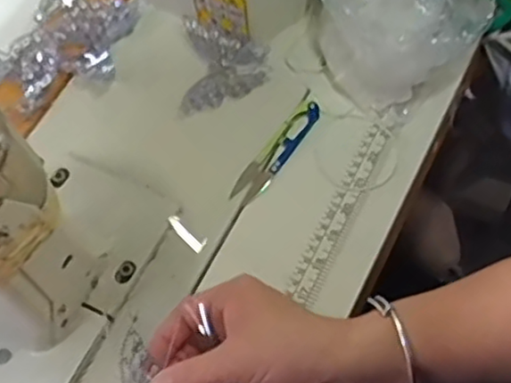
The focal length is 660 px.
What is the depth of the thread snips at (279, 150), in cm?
52.5
